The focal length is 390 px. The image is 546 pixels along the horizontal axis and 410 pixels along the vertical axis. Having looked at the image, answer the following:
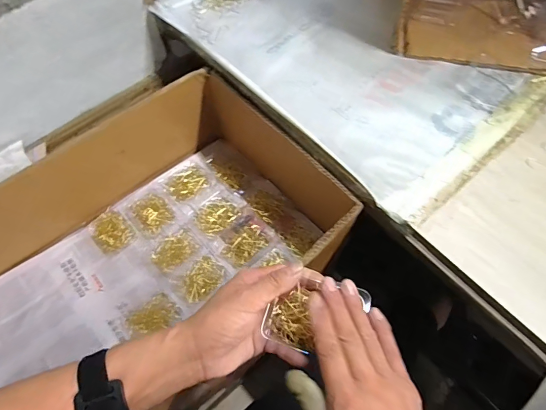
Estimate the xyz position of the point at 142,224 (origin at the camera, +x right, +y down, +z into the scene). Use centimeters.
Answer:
(-20.8, 3.1, 61.9)

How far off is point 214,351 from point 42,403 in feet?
0.423

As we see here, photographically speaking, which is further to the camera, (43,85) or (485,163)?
(43,85)

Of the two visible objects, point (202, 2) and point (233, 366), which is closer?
point (233, 366)

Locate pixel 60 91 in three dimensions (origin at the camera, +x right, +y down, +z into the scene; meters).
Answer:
(-0.328, -0.176, 0.597)

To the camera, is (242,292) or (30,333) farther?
(30,333)

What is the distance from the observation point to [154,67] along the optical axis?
68.1 cm

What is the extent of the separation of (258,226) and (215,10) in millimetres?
349

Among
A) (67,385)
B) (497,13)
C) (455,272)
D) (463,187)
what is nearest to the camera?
(67,385)

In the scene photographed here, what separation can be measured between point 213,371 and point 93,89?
1.686 feet

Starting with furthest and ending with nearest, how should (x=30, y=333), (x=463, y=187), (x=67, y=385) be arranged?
(x=30, y=333), (x=463, y=187), (x=67, y=385)

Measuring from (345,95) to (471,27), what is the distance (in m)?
0.233

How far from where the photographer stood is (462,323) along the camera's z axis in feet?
3.404

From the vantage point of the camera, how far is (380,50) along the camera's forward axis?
562 millimetres

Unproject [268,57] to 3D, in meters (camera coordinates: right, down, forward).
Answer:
(-0.007, -0.213, 0.560)

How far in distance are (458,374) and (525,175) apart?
0.750 m

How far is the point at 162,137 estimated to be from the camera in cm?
60.7

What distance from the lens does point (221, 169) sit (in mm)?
673

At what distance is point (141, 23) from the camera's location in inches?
23.71

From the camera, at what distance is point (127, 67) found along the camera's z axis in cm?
64.7

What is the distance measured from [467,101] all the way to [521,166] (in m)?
0.111

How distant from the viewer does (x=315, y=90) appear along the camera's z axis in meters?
0.533

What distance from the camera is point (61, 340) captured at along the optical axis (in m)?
0.531
